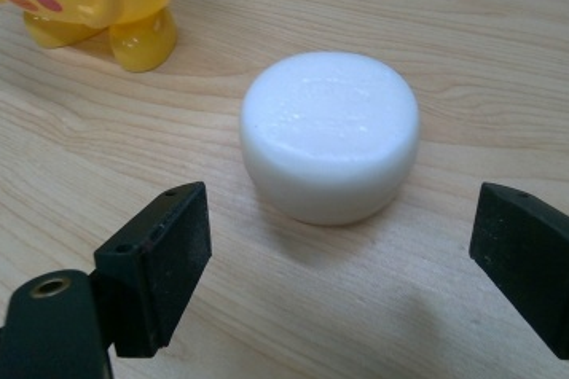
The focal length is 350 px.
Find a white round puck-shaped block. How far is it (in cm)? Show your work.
Position in the image: (330, 134)
Endpoints: (241, 138), (418, 138)
Apparent size = 418 − 241 = 177 px
True size ≈ 6.0 cm
Depth = focal length × true size / apparent size = 350 × 6.0 / 177 = 11.9 cm
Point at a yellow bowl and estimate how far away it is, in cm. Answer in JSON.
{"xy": [94, 23], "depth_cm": 15.5}
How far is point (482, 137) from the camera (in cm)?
15.7
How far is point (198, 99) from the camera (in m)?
0.17
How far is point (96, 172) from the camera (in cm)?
15.1
